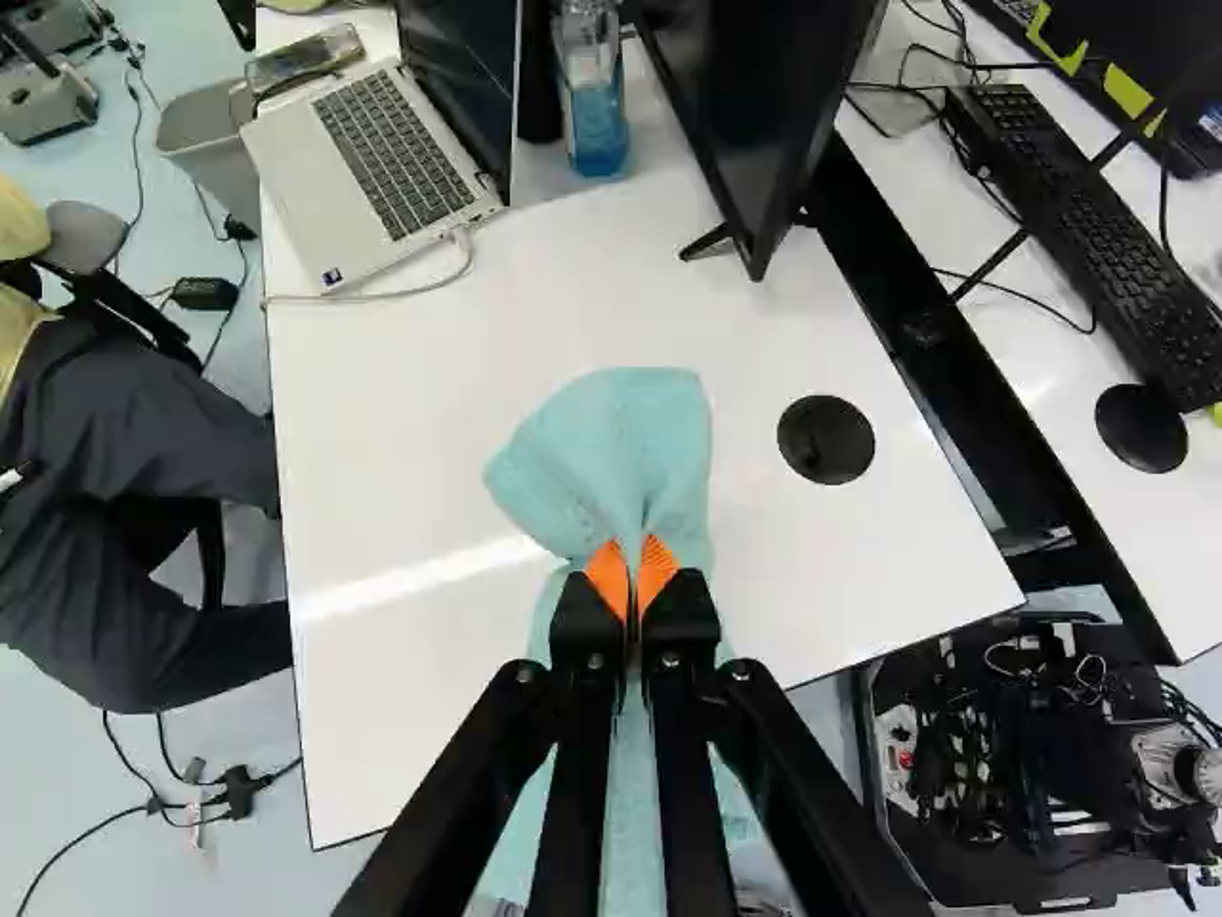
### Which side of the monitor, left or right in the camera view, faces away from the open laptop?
Right.

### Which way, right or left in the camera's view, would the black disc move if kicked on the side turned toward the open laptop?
Right.

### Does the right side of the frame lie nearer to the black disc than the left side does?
Yes.

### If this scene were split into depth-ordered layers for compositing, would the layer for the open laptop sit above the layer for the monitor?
No.

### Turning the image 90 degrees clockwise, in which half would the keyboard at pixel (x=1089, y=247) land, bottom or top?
Bottom.

